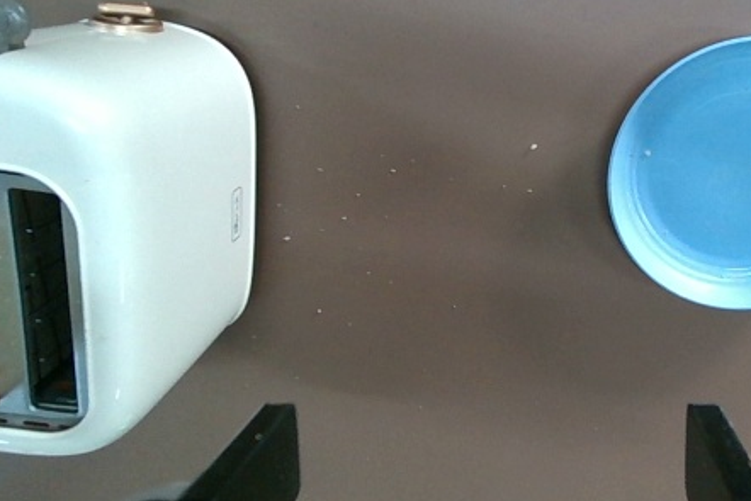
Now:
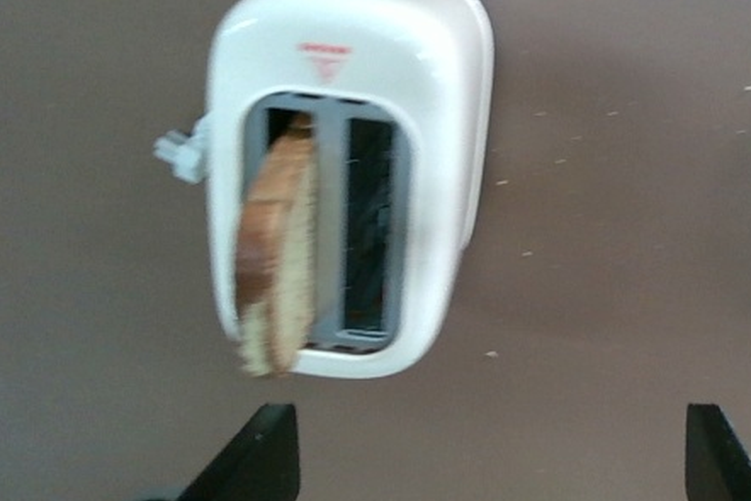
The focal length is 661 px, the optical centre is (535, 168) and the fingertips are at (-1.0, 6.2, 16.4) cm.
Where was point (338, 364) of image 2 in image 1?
[24, 441]
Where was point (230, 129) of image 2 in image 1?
out of view
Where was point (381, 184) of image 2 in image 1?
[60, 255]
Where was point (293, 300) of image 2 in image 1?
out of view
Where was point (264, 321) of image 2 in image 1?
out of view
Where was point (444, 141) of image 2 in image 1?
[108, 217]
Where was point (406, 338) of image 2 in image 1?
[97, 417]
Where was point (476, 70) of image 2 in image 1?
[176, 137]
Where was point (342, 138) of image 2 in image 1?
[6, 208]
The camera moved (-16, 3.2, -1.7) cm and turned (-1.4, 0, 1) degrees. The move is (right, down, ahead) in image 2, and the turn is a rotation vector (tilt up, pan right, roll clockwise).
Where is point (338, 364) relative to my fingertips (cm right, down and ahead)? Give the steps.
Match in image 1: (24, 441)
Lens distortion: small
Without the rotation = (24, 441) rotated by (1.4, 0, -1) degrees = (34, 431)
Disparity in x = 34 − 338 = -304 px
Pixels from centre = 34 − 535 = -501 px
Depth = (focal length × move right − pixels from centre × move ahead) / disparity = (661 × (-16) − (-501) × (-1.7)) / (-304) = (-10576 − 851.7) / (-304) = -11427.7 / (-304) = 37.6 cm
Right of the camera = (x − centre x) × depth / focal length = (338 − 535) × 37.6 / 661 = -11.2 cm
Down from the camera = (y − centre y) × depth / focal length = (364 − 168) × 37.6 / 661 = 11.1 cm
From the fingertips = (right, down, depth) − fingertips = (-11.2, 11.1, 37.6) − (-1.0, 6.2, 16.4) = (-10.2, 4.9, 21.2) cm
Between the fingers? no
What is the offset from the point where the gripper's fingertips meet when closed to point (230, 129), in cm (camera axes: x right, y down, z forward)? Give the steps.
Match in image 1: out of view, so can't triangulate
Depth by eye ≈ 32.9 cm
Right of the camera = (x − centre x) × depth / focal length = (230 − 535) × 32.9 / 661 = -15.2 cm
Down from the camera = (y − centre y) × depth / focal length = (129 − 168) × 32.9 / 661 = -1.9 cm
From the fingertips = (right, down, depth) − fingertips = (-15.2, -1.9, 32.9) − (-1.0, 6.2, 16.4) = (-14.2, -8.1, 16.5) cm
Between the fingers? no
